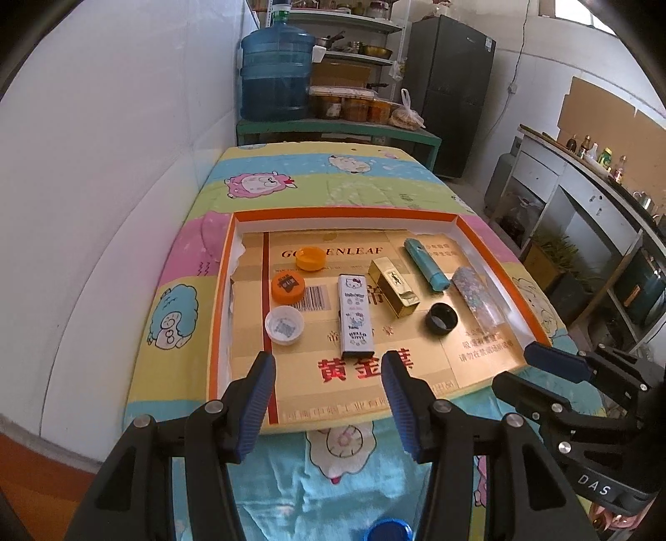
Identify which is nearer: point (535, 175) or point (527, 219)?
point (535, 175)

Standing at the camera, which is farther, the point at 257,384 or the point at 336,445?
the point at 336,445

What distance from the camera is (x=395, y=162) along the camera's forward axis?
21.54 inches

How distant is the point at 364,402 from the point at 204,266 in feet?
0.680

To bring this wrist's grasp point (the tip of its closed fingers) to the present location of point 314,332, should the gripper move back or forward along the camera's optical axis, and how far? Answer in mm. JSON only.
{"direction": "forward", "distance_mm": 75}

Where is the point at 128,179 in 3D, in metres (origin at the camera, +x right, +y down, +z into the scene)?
(-0.192, -0.106, 0.170)

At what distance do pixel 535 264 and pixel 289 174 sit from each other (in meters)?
1.300

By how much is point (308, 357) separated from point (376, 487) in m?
0.111

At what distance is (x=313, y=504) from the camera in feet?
0.393

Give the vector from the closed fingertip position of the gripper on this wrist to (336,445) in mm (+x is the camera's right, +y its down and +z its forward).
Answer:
(4, 69, 18)

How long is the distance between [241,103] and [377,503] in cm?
107.5

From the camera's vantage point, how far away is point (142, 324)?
0.655ft

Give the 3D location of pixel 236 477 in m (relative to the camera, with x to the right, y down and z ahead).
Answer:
(-0.060, 0.121, 0.125)

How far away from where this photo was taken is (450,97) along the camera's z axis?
1370 millimetres

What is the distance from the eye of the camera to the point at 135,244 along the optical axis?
194 millimetres

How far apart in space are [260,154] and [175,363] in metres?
0.501

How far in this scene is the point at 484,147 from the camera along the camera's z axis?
166.8 centimetres

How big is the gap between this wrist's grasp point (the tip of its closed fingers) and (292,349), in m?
0.071

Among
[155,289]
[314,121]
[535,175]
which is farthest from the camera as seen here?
[535,175]

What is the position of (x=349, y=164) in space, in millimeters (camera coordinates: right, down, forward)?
(41, -266, 492)

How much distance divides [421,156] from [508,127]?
84.7 cm

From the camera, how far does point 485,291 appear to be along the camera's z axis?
234 mm

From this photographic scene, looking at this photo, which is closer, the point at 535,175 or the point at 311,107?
the point at 311,107

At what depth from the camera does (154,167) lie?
0.721 feet

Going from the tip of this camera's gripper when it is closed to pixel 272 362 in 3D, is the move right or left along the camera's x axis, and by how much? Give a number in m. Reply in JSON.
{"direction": "left", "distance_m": 0.027}

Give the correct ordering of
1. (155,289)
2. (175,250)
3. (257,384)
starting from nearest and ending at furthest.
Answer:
(257,384)
(155,289)
(175,250)

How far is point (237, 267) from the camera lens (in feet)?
0.808
